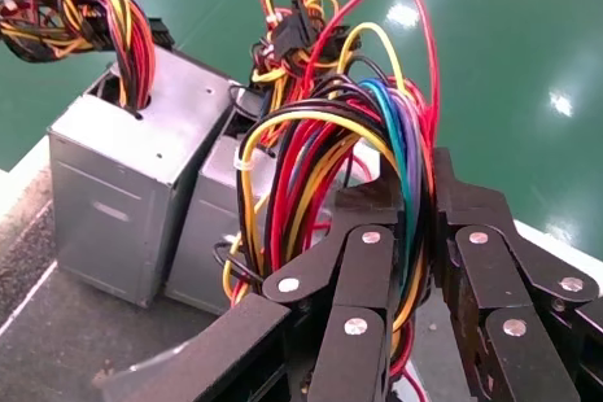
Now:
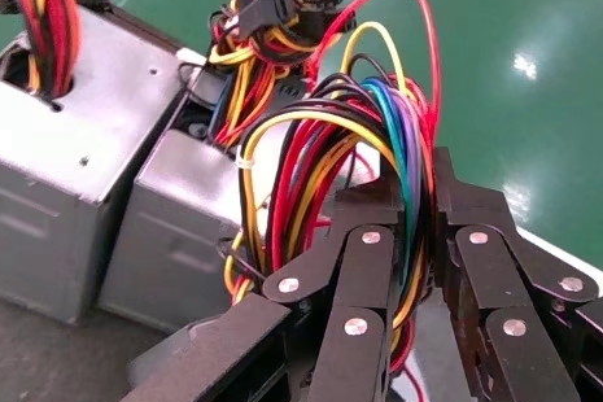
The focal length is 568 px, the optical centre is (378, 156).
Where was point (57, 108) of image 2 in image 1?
[140, 117]
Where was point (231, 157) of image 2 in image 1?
[271, 155]
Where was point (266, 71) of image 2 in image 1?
[296, 86]
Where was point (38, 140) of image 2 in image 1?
[126, 139]
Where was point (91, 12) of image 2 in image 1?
[162, 48]
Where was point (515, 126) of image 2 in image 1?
[551, 159]
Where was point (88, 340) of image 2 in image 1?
[156, 321]
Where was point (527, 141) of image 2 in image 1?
[564, 173]
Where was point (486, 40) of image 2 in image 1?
[518, 78]
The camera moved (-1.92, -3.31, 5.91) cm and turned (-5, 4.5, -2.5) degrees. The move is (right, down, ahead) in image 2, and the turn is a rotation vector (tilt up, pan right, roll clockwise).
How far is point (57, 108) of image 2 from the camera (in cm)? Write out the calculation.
Match in image 1: (140, 117)
Lens distortion: small
With the camera's turn undone = (140, 117) rotated by (5, -4.5, 2.5) degrees = (86, 52)
Parallax in y = 52 - 108 = -56 px
Pixels from centre = 52 - 156 = -104 px
Depth = (focal length * move down - pixels from centre * move ahead) / parallax = (568 * (-3.31) - (-104) * 5.91) / (-56) = (-1880.08 - (-614.64)) / (-56) = -1265.44 / (-56) = 22.6 cm
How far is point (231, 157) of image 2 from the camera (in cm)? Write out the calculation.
Match in image 1: (271, 155)
Lens distortion: small
With the camera's turn undone = (271, 155) rotated by (5, -4.5, 2.5) degrees = (225, 99)
Parallax in y = 99 - 157 = -58 px
Pixels from centre = 99 - 156 = -57 px
Depth = (focal length * move down - pixels from centre * move ahead) / parallax = (568 * (-3.31) - (-57) * 5.91) / (-58) = (-1880.08 - (-336.87)) / (-58) = -1543.21 / (-58) = 26.6 cm
